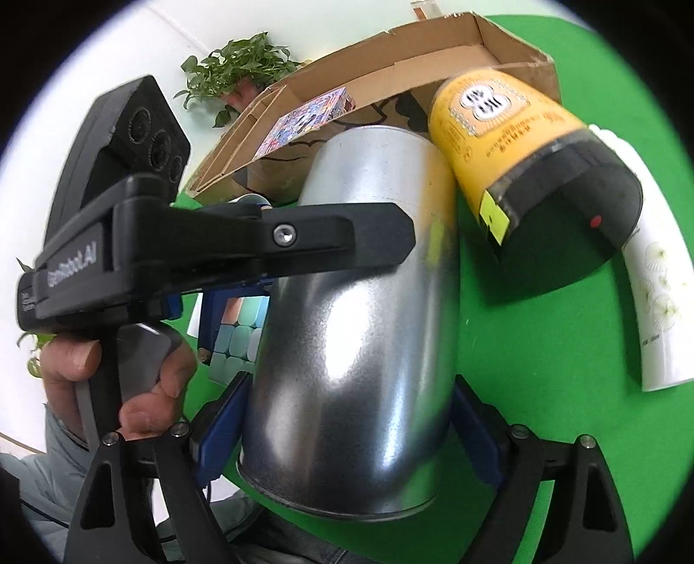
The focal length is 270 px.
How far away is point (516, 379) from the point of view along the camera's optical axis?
0.103 meters

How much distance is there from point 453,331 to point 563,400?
0.225 feet

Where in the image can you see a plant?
(239,70)

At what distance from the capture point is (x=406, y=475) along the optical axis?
0.239ft

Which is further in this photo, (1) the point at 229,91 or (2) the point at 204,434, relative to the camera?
(1) the point at 229,91

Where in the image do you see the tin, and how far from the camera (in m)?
(356,304), 0.083 m

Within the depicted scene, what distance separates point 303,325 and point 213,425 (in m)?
0.047

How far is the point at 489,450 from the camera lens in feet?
0.214

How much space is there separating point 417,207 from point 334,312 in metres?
0.051

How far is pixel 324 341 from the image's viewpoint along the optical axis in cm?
8.2

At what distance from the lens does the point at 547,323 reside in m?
0.104

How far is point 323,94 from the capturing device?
395mm

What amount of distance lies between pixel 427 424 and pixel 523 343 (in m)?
0.067

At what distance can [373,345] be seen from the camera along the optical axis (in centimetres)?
7.9

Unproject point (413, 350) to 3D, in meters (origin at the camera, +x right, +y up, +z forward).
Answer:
(0.021, -0.017, 0.082)

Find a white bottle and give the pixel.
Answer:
(655, 286)

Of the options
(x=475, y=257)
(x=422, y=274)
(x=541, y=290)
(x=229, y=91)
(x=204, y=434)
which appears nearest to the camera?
(x=204, y=434)

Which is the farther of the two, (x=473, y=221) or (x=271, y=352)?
(x=473, y=221)

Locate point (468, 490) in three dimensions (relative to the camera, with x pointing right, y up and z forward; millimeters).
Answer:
(57, -92, 91)

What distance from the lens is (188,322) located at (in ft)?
0.918
